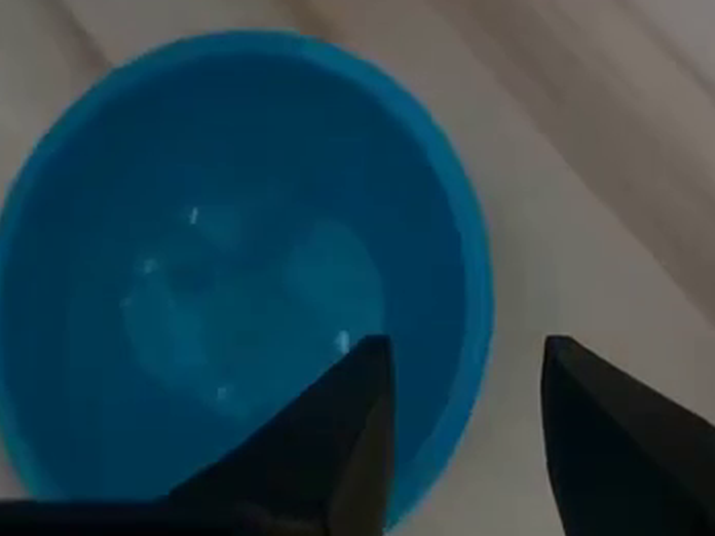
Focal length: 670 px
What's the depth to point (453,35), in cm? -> Maybe 23.6 cm.
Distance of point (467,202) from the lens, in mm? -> Depth: 162 mm.
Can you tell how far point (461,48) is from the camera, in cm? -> Roughly 23.5 cm from the viewpoint.
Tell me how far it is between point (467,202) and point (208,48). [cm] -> roughly 9.0 cm
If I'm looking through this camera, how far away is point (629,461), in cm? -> Around 7.1 cm.
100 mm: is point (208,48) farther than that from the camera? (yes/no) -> Yes
